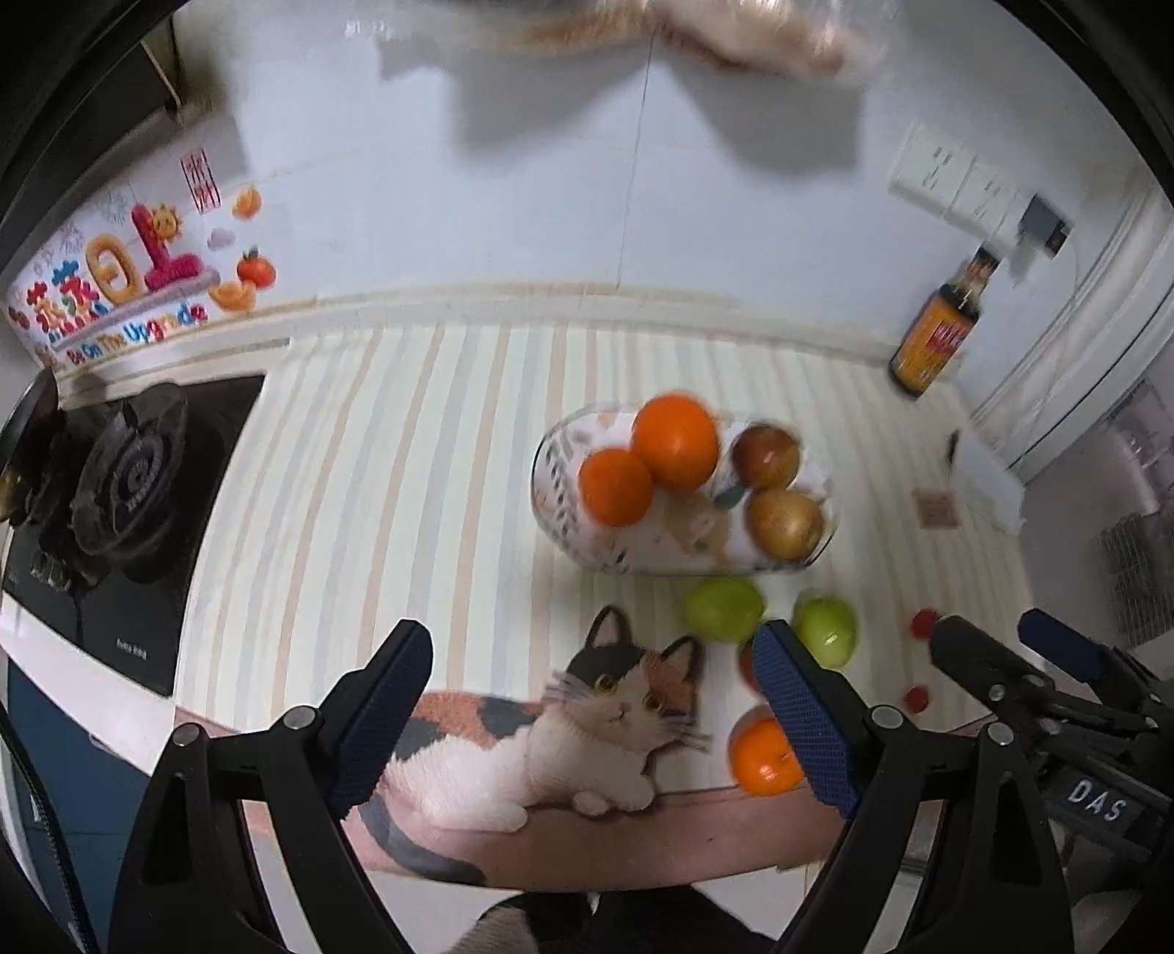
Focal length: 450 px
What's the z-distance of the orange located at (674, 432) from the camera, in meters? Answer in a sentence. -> From where the picture was taken, the orange located at (674, 432) is about 0.347 m away.
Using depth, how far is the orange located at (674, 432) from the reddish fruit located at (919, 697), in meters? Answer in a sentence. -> The real-world distance between the orange located at (674, 432) and the reddish fruit located at (919, 697) is approximately 0.340 m.
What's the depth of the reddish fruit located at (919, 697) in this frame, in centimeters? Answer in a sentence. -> Along the camera's viewing axis, the reddish fruit located at (919, 697) is 30.7 cm out.
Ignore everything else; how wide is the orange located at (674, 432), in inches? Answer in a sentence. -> The estimated width of the orange located at (674, 432) is 2.6 in.
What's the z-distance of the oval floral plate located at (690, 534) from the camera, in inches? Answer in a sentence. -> The camera is separated from the oval floral plate located at (690, 534) by 15.0 in.
